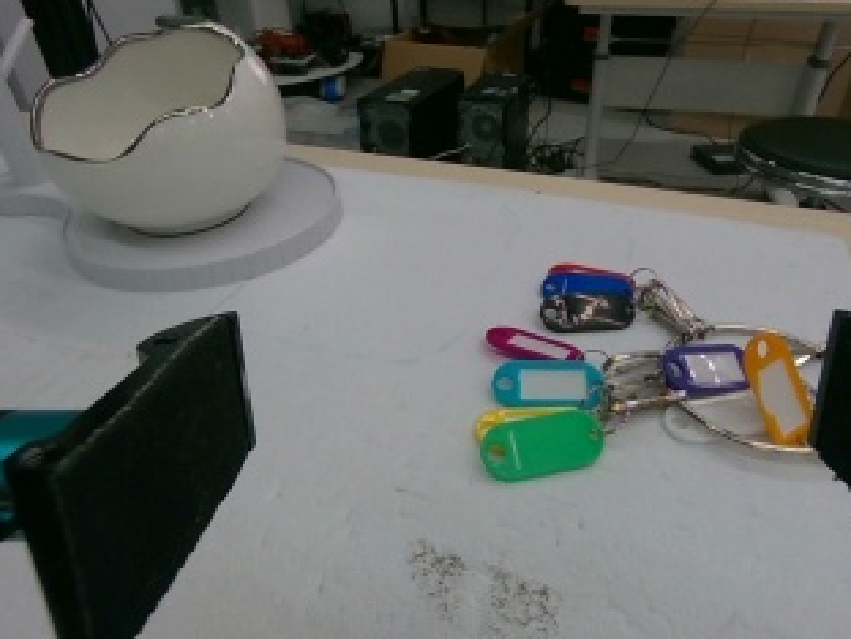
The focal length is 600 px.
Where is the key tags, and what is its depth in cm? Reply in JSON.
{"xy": [560, 386], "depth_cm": 25.0}
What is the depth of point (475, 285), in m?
0.325
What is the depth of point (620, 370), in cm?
26.1
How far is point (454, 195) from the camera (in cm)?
42.0
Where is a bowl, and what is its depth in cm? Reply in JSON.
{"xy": [154, 129], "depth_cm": 28.6}
